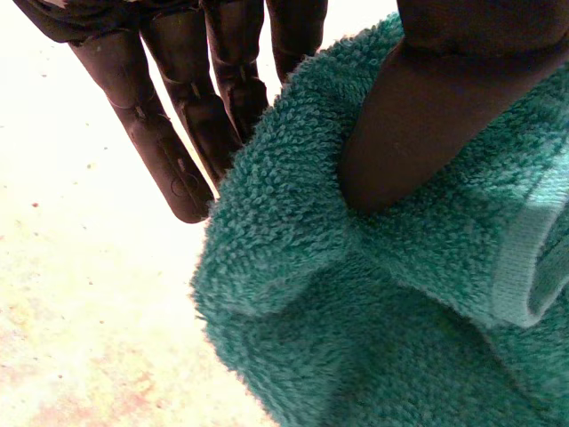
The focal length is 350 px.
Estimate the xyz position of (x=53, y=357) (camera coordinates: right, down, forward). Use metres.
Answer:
(-0.324, 0.197, 0.483)

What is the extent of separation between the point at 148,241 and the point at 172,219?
53 millimetres

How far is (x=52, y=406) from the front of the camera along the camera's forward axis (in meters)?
0.46

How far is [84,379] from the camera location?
0.48 metres

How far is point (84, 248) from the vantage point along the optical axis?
1.789 feet

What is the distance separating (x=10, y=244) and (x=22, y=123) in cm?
22.2

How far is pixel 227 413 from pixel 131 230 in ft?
1.04

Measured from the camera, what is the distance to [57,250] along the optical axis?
53.6cm

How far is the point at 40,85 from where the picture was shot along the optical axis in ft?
2.09

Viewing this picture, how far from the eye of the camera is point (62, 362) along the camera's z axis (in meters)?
0.48

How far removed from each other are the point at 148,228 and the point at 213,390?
27.4 centimetres

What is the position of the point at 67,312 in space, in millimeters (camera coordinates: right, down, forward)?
(-320, 141, 507)

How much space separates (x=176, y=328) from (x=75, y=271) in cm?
17.8

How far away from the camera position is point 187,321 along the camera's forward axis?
534 mm

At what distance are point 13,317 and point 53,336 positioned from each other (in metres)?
0.06

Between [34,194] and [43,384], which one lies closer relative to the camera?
[43,384]

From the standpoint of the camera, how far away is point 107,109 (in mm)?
646

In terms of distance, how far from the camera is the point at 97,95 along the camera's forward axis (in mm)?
653

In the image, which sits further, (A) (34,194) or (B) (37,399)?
(A) (34,194)

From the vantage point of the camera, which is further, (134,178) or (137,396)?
(134,178)

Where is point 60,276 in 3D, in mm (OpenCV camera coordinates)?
(-341, 90, 524)
